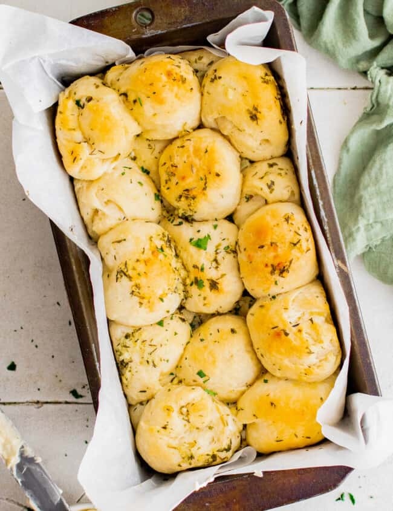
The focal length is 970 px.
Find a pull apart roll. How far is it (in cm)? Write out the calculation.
Position in the image: (92, 128)
Endpoints: (90, 76), (95, 178)
Size in pixels = sqrt((95 - 90)^2 + (178 - 76)^2) = 102 px
Real size: about 5.0 cm
Distance = focal length * real size / size in pixels = 970 * 5.0 / 102 = 47.5 cm
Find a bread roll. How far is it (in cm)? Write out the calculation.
Position in the image: (185, 430)
Endpoints: (137, 432), (240, 429)
Size in pixels = sqrt((240 - 137)^2 + (432 - 429)^2) = 103 px
Real size: about 4.9 cm
Distance = focal length * real size / size in pixels = 970 * 4.9 / 103 = 46.1 cm
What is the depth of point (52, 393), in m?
0.556
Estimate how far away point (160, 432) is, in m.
0.460
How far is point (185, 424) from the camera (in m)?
0.460
